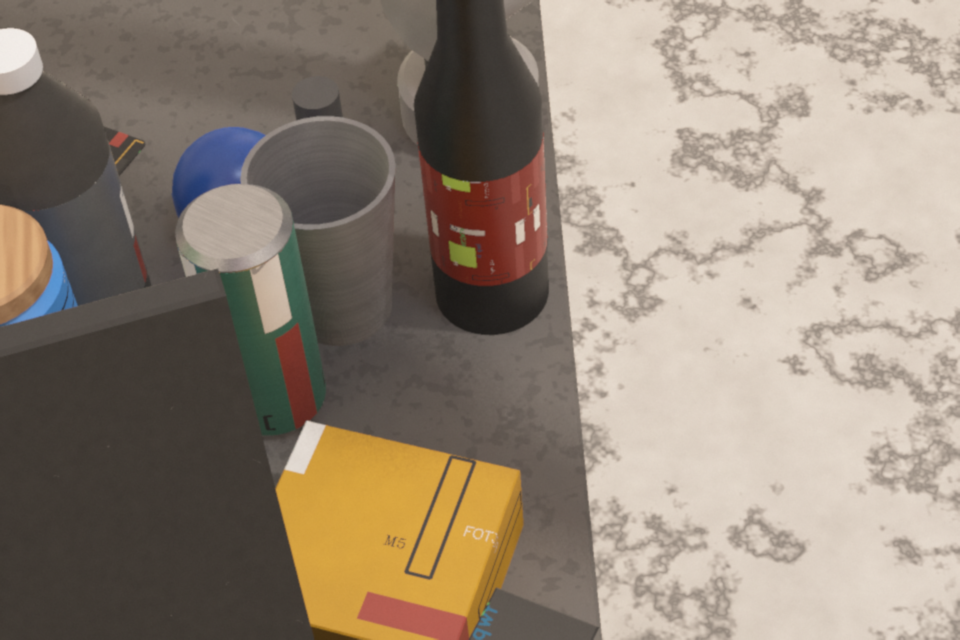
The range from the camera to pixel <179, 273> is 97.3 cm.
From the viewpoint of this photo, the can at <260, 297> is 81.6 cm away.
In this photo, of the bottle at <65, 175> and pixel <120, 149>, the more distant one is pixel <120, 149>.
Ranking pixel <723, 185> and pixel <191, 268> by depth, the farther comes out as pixel <723, 185>.
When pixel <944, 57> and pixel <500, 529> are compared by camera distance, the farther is pixel <944, 57>.
